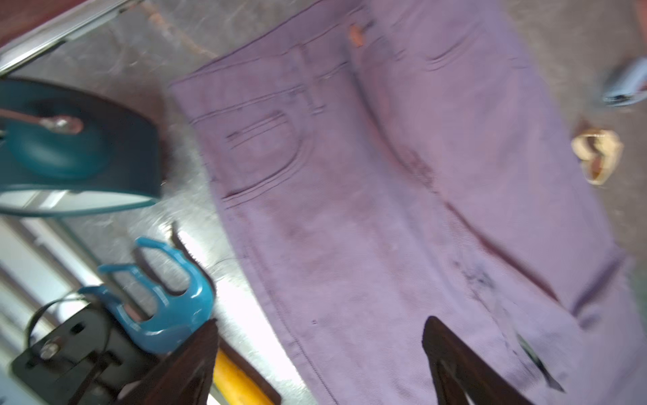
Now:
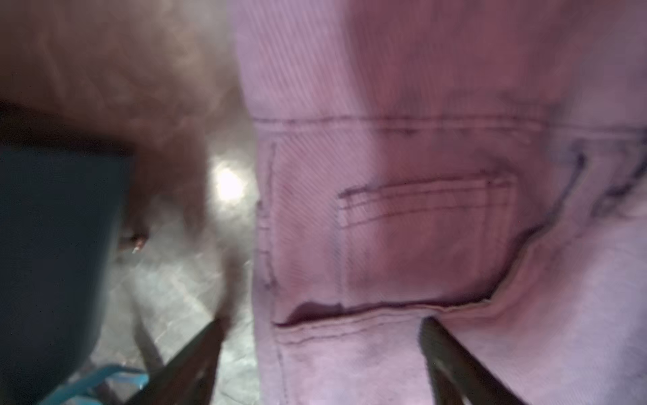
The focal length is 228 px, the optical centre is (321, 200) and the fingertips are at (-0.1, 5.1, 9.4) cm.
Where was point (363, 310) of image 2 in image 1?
[256, 183]
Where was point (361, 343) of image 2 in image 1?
[264, 201]
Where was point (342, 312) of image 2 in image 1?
[248, 187]
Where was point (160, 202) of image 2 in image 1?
[168, 162]
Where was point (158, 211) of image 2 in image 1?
[168, 166]
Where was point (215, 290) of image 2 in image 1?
[202, 195]
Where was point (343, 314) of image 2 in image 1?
[249, 188]
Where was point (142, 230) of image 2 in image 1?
[164, 177]
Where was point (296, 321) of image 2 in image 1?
[230, 195]
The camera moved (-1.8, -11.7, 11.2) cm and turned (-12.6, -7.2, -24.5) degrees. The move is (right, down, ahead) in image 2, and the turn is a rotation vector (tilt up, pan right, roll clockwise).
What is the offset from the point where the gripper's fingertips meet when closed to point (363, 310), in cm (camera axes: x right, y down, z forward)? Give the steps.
In image 1: (256, 183)
Lens distortion: small
Without the rotation = (256, 183) rotated by (12.6, 7.2, 24.5) degrees = (307, 113)
Shift in y = 113 - 310 = -197 px
Pixels from centre = 113 - 200 = -87 px
Depth = (focal length · move down - pixels from centre · move ahead) / shift = (228 · (-11.7) - (-87) · 11.2) / (-197) = (-2667.6 - (-974.4)) / (-197) = -1693.2 / (-197) = 8.6 cm
Right of the camera ≈ 1.6 cm
Down from the camera ≈ 3.9 cm
Offset = (right, down, depth) - fingertips = (1.6, 3.9, 8.6) - (-0.1, 5.1, 9.4) = (1.7, -1.2, -0.8) cm
Between the fingers? maybe
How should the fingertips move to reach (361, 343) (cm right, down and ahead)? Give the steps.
In image 1: (264, 201)
Lens distortion: small
Without the rotation = (264, 201) rotated by (12.6, 7.2, 24.5) degrees = (307, 134)
Shift in y = 134 - 343 = -209 px
Pixels from centre = 134 - 200 = -66 px
Depth = (focal length · move down - pixels from centre · move ahead) / shift = (228 · (-11.7) - (-66) · 11.2) / (-209) = (-2667.6 - (-739.2)) / (-209) = -1928.4 / (-209) = 9.2 cm
Right of the camera ≈ 1.7 cm
Down from the camera ≈ 5.4 cm
Offset = (right, down, depth) - fingertips = (1.7, 5.4, 9.2) - (-0.1, 5.1, 9.4) = (1.8, 0.3, -0.2) cm
Between the fingers? yes
